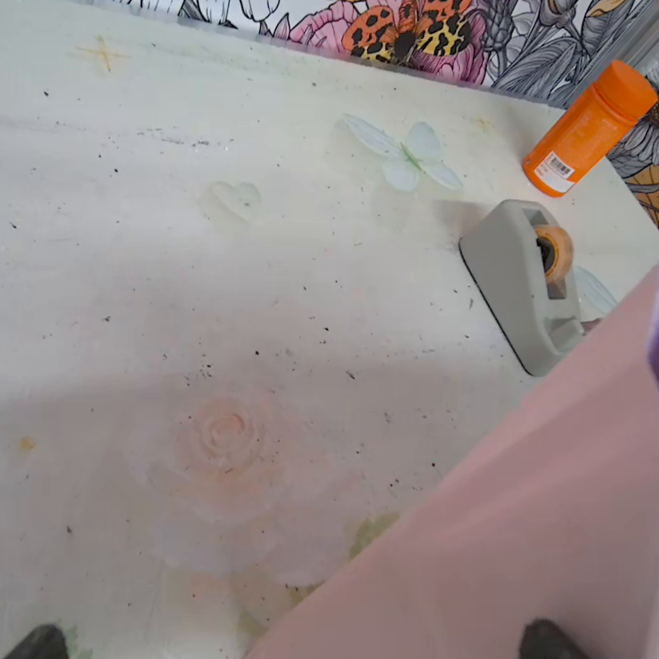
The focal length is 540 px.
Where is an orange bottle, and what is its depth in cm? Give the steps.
Location: (618, 97)
Endpoints: (567, 110), (609, 150)
Apparent size = sqrt((609 - 567)**2 + (150 - 110)**2) = 58 px
Physical size ~ 5.1 cm
Depth = focal length * physical size / apparent size = 540 * 5.1 / 58 = 47.5 cm
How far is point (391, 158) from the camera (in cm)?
45.6
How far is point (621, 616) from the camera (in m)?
0.08
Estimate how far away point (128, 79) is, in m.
0.37
